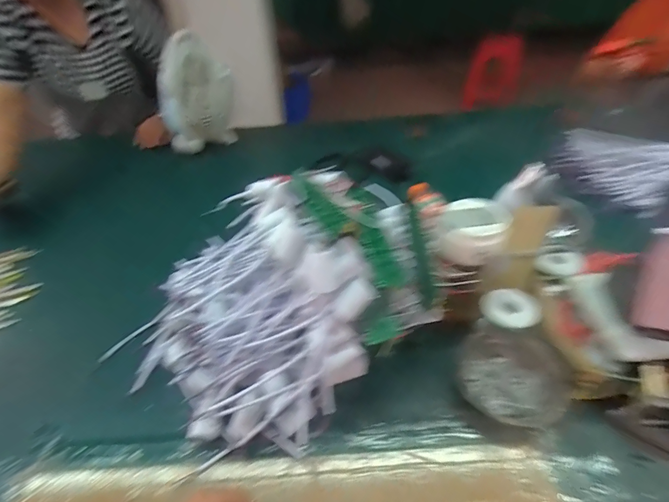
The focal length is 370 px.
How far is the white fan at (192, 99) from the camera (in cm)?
96.6
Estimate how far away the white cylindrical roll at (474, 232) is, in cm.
47.7
